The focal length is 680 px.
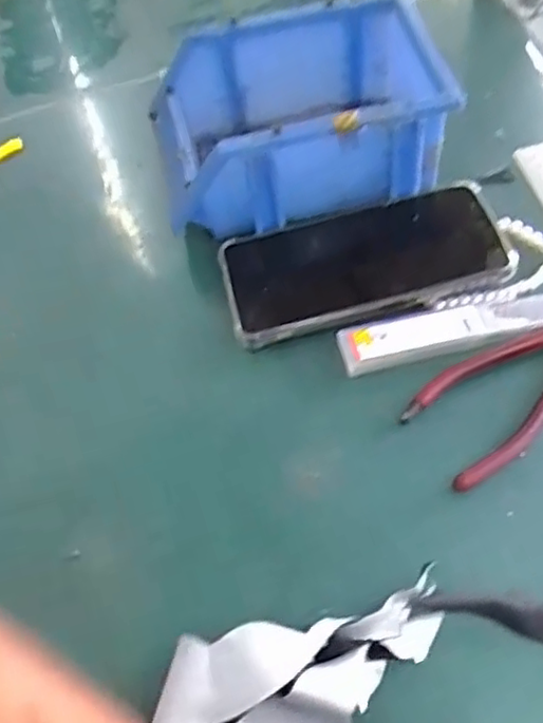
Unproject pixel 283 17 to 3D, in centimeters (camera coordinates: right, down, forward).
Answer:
(0.9, -22.0, 44.7)

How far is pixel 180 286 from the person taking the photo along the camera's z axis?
44.8cm

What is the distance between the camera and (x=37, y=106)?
1.826 ft

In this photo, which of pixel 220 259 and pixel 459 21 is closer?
pixel 220 259

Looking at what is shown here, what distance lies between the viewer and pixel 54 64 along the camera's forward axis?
23.08 inches

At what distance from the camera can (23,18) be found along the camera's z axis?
629 millimetres

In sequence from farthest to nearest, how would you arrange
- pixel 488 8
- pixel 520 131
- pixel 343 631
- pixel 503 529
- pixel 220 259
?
1. pixel 488 8
2. pixel 520 131
3. pixel 220 259
4. pixel 503 529
5. pixel 343 631

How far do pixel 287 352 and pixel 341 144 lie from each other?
0.413ft

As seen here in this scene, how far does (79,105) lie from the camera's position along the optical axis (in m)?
0.545

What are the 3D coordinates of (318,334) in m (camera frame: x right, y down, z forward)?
(0.028, -0.016, 0.393)

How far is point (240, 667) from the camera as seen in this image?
0.280m

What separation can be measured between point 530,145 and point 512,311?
155 mm

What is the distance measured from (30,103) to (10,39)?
9.2 centimetres

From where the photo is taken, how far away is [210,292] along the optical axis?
43.4 cm

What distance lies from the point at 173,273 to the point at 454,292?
0.178 m

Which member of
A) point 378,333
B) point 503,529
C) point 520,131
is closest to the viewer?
point 503,529

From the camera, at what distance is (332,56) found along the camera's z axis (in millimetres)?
477

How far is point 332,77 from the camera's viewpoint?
1.610ft

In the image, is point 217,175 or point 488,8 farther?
point 488,8

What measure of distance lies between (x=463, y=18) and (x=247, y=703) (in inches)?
22.74

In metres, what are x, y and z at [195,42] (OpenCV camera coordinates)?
(-0.047, -0.203, 0.449)

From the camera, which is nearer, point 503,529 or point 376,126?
point 503,529

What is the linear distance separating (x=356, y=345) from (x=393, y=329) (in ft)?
0.079
